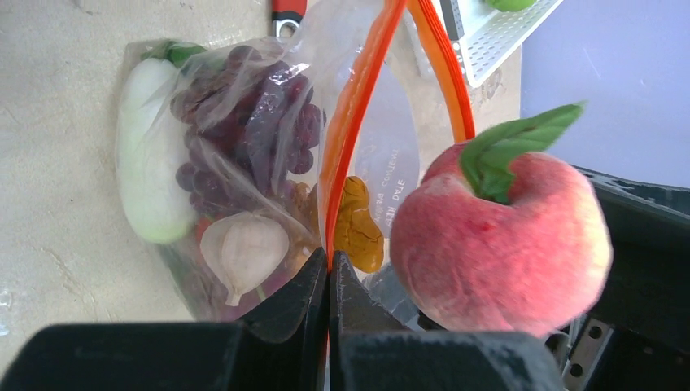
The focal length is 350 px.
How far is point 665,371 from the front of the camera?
147 mm

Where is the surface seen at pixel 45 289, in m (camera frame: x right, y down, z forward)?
(-0.226, 0.069, 0.259)

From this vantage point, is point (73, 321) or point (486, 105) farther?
point (486, 105)

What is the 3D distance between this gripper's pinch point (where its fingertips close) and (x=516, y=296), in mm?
72

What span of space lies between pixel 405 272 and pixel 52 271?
0.911 ft

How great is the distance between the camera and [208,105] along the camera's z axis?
23.1 cm

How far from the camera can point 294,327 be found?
69 millimetres

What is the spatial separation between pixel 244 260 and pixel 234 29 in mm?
211

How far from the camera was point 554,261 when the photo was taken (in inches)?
3.98

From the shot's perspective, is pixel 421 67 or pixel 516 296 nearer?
pixel 516 296

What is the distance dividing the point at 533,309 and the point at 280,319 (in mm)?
75

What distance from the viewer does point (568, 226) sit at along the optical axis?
0.103m

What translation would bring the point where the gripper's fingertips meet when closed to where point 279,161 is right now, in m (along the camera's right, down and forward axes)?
(-0.034, -0.045, 0.057)

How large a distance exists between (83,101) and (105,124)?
20 mm

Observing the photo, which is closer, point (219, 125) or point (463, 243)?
point (463, 243)

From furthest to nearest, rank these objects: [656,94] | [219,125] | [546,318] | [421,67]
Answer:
[656,94] → [421,67] → [219,125] → [546,318]

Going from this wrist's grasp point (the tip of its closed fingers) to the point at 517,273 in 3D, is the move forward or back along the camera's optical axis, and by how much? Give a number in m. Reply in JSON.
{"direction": "back", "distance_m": 0.044}

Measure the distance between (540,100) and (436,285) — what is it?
719 millimetres

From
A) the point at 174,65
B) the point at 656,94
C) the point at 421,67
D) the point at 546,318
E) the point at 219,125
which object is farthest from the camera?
the point at 656,94

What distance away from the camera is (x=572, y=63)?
634 millimetres

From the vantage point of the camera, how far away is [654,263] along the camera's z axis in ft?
0.491

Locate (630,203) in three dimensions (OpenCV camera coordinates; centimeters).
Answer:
(10.4, 0.2, 12.9)

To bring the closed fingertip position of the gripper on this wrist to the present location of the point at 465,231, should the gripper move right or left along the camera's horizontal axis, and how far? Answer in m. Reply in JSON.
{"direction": "right", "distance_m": 0.045}

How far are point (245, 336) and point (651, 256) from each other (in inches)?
7.19

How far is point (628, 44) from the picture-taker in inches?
22.16

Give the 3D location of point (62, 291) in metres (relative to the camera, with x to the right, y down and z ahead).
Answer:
(-0.220, 0.072, 0.266)

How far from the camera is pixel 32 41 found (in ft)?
0.734
